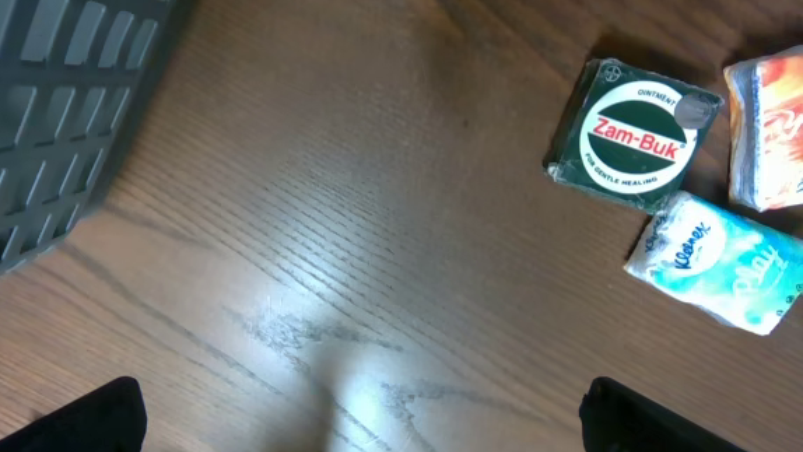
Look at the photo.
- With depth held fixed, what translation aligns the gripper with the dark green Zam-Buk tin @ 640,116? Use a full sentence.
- The end effector points straight at the dark green Zam-Buk tin @ 640,116 after shifting 142 mm to the right and 30 mm up.
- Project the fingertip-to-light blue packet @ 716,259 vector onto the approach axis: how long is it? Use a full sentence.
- Counting only the direction the gripper points, the light blue packet @ 716,259 is ahead of the jaw tips by 135 mm.
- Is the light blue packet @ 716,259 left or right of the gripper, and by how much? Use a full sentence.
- The off-center distance of the light blue packet @ 716,259 from the gripper centerline is 186 mm to the right.
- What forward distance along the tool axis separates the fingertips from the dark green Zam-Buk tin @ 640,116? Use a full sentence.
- In the pointing direction, the distance still to close between the jaws and the dark green Zam-Buk tin @ 640,116 is 161 mm.
